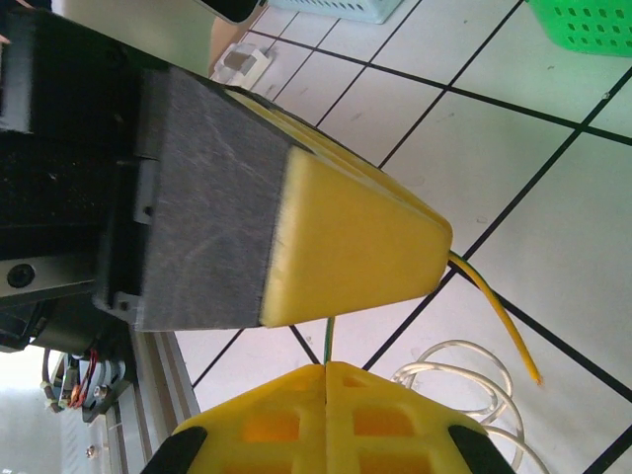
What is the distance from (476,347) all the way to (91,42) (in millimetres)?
193

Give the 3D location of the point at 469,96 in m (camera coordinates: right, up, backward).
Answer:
(0.105, 0.099, -0.264)

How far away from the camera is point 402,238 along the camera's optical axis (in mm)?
79

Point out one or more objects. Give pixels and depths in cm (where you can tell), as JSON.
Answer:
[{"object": "yellowish-green cable", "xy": [328, 341]}, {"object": "green basket", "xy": [592, 20], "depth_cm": 18.9}, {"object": "whitish cable", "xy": [464, 379]}]

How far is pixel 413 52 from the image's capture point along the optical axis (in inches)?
12.59

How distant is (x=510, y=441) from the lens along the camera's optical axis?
167 millimetres

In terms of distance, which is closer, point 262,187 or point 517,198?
point 262,187

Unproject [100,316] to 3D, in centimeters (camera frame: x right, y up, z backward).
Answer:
(-22.8, -8.0, -40.9)

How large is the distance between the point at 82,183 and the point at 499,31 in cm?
29.3

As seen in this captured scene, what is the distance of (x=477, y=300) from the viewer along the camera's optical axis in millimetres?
202

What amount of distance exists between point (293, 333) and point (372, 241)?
204mm

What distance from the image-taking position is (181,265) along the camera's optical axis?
0.269ft

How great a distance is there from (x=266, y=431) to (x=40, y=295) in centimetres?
6.5

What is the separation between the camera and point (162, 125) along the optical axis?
3.41 inches

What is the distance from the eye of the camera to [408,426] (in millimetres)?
68

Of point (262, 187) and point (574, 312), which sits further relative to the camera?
point (574, 312)

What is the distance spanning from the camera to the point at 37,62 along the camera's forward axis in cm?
7.3
